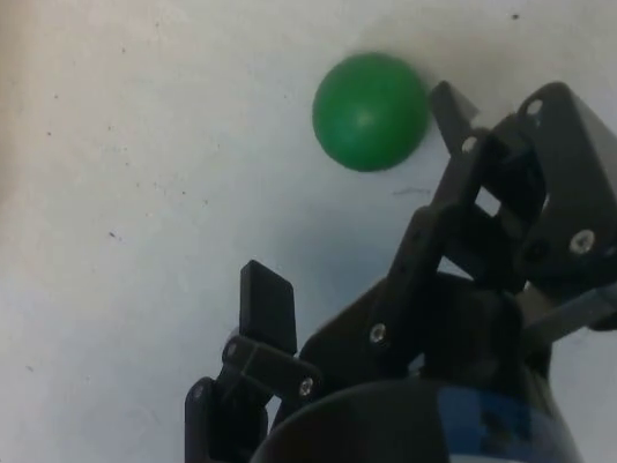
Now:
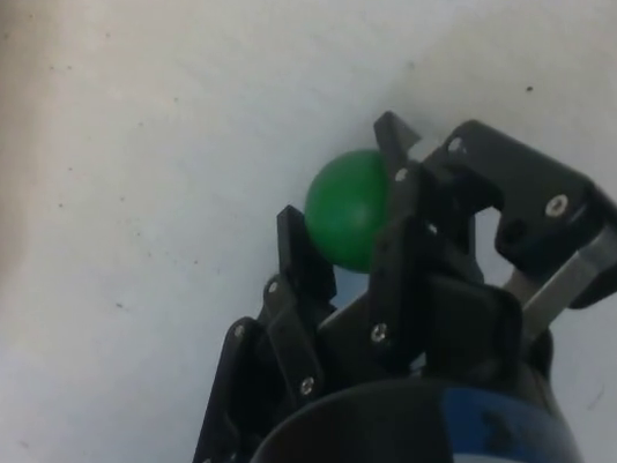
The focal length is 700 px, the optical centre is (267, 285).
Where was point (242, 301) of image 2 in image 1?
[232, 234]
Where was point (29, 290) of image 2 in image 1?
[24, 219]
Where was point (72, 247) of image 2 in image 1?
[63, 176]
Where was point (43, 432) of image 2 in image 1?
[46, 357]
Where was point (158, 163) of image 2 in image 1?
[144, 91]
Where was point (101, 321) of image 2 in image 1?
[95, 251]
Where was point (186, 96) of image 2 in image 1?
[169, 21]
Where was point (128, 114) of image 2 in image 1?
[111, 40]
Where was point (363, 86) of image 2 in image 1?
[349, 11]
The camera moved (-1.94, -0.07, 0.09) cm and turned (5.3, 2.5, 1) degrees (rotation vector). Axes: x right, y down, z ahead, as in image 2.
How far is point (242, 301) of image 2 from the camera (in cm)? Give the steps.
Match in image 1: (232, 234)
Lens distortion: small
Without the rotation = (232, 234) rotated by (-5.3, -2.5, -1) degrees = (201, 300)
Disparity in x = 201 − 242 = -41 px
Pixels from centre = 201 − 267 = -66 px
Depth = (focal length × move right − pixels from centre × move ahead) ÷ disparity = (700 × (-1.94) − (-66) × 0.09) ÷ (-41) = (-1358 − (-5.94)) ÷ (-41) = -1352.06 ÷ (-41) = 33.0 cm
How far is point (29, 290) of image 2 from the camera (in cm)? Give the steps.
Match in image 1: (24, 219)
Lens distortion: small
Without the rotation = (24, 219) rotated by (-5.3, -2.5, -1) degrees = (-10, 288)
Disparity in x = -10 − 29 = -39 px
Pixels from centre = -10 − 267 = -277 px
Depth = (focal length × move right − pixels from centre × move ahead) ÷ disparity = (700 × (-1.94) − (-277) × 0.09) ÷ (-39) = (-1358 − (-24.93)) ÷ (-39) = -1333.07 ÷ (-39) = 34.2 cm
